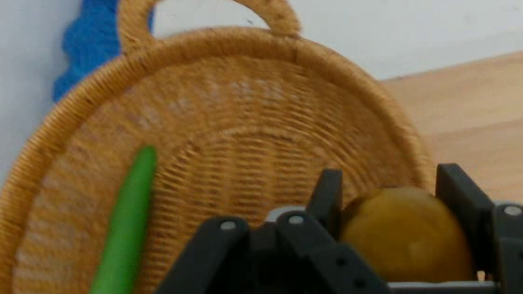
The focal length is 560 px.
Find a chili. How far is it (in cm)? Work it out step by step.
Location: (117, 261)
Edge pixels: (105, 248), (141, 260)
Size in the image = √((141 − 105)² + (260 − 248)²) = 38 px
Real size ≈ 2.4 cm
Depth = focal length × real size ÷ size in the image = 560 × 2.4 ÷ 38 = 35.4 cm
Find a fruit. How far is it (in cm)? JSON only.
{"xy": [406, 236], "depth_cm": 15.7}
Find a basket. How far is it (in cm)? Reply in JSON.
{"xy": [232, 140], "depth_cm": 38.7}
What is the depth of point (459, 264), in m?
0.155
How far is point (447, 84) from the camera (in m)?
0.375
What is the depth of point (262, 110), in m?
0.382
